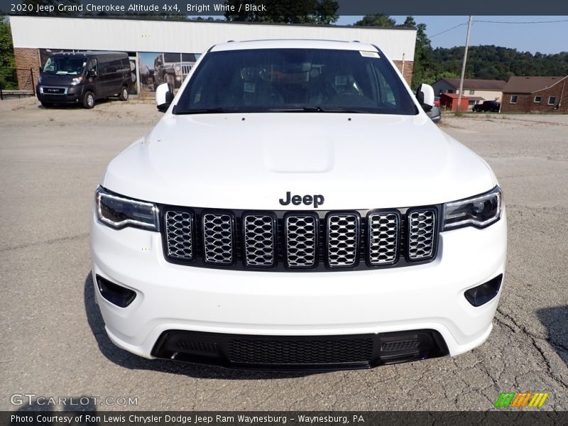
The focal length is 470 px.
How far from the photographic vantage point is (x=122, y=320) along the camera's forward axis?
7.20 feet

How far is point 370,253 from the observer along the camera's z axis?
209cm

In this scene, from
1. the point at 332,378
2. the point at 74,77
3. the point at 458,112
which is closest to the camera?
the point at 332,378

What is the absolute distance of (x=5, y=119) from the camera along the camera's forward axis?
16328 millimetres

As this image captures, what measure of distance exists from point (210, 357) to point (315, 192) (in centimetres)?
90

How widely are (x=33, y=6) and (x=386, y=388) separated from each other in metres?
61.4

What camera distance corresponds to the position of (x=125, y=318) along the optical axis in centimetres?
218

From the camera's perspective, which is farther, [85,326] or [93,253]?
[85,326]

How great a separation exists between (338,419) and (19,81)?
113ft

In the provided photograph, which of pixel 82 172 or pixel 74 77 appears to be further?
pixel 74 77

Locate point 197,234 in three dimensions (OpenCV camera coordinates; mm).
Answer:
(-389, 97, 2096)

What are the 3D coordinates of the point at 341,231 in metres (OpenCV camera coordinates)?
(0.26, 0.08, 2.07)

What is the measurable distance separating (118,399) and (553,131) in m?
16.7

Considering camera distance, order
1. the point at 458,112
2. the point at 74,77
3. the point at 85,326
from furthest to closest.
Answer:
the point at 458,112
the point at 74,77
the point at 85,326

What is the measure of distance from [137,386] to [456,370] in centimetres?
178

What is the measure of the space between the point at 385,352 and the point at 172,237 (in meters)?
1.10

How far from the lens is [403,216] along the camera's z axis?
2.09 metres

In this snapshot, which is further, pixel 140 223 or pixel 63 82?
pixel 63 82

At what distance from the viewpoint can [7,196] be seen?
6.27 meters

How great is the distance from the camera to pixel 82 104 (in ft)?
64.1

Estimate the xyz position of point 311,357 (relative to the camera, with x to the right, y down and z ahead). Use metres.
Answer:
(0.12, 0.66, 2.12)

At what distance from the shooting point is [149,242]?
6.96 ft

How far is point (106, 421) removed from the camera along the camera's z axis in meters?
2.30
